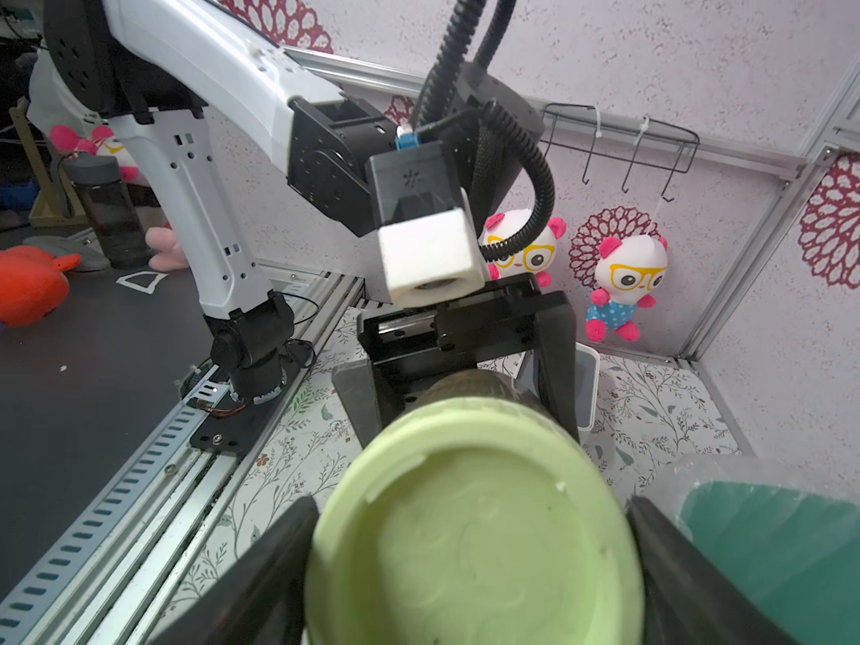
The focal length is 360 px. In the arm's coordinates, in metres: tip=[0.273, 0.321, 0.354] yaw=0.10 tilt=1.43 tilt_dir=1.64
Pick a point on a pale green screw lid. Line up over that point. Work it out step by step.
Pale green screw lid: at (471, 535)
Where the gripper would land: (475, 521)
Error right in the image: about -0.003 m
Error up in the image: about -0.010 m
Image right, in the arm's axes = (cos(yaw), sin(yaw)) = (cos(0.10), sin(0.10)) = (0.995, 0.100)
Image up, in the arm's axes = (-sin(yaw), cos(yaw)) = (-0.100, 0.995)
Move = error right * image right + error up * image up = -0.003 * (0.995, 0.100) + (-0.010) * (-0.100, 0.995) = (-0.002, -0.010) m
New position = tip + move = (0.273, 0.321) + (-0.002, -0.010) = (0.271, 0.311) m
Length of the move = sqrt((-0.002)^2 + (-0.010)^2) = 0.010 m
Lined up before moving (within 0.02 m)? 0.010 < 0.02, so yes
